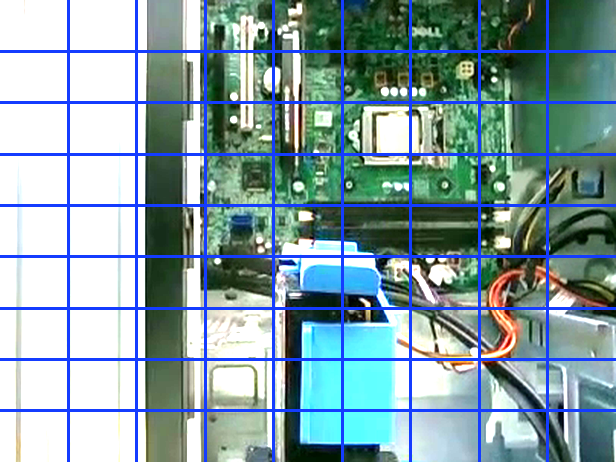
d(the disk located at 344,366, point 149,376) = 199 millimeters
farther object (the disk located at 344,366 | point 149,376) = Point 149,376
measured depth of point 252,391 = 469 millimeters
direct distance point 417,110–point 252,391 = 252 millimeters
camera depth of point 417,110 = 467 millimeters
